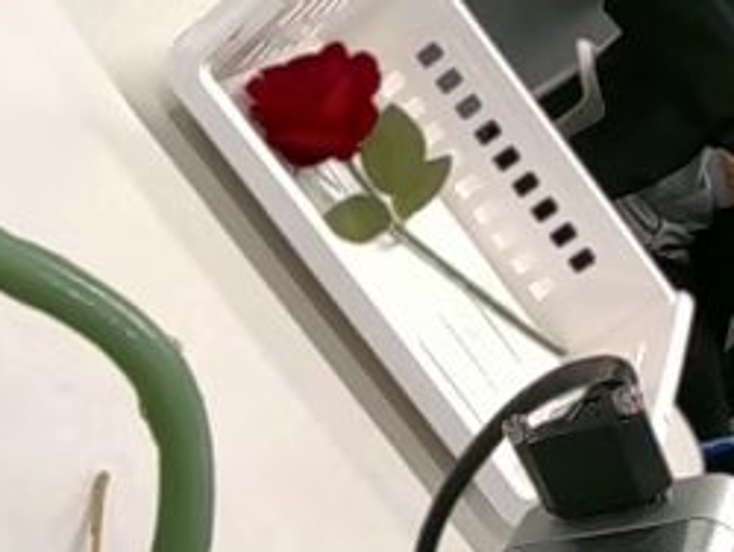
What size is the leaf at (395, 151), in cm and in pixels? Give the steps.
Physical size: about 4.9 cm
Edges: (376, 187), (412, 122)
Apparent size = sqrt((412 - 376)^2 + (187 - 122)^2) = 74 px
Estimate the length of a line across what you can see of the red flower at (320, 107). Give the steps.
Physical size: about 7.1 cm
Edges: (301, 55), (340, 160)
Apparent size = sqrt((340 - 301)^2 + (160 - 55)^2) = 112 px
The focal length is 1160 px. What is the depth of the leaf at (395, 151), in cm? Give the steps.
Depth = focal length * physical size / apparent size = 1160 * 4.9 / 74 = 76.8 cm
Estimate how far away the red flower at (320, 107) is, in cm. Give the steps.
Depth = focal length * physical size / apparent size = 1160 * 7.1 / 112 = 73.5 cm
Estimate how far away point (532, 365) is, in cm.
87.1
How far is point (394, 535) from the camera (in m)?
0.632
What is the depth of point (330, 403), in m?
0.653
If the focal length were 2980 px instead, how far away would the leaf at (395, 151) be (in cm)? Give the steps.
Depth = focal length * physical size / apparent size = 2980 * 4.9 / 74 = 197.3 cm
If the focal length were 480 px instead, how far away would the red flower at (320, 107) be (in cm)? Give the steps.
Depth = focal length * physical size / apparent size = 480 * 7.1 / 112 = 30.4 cm
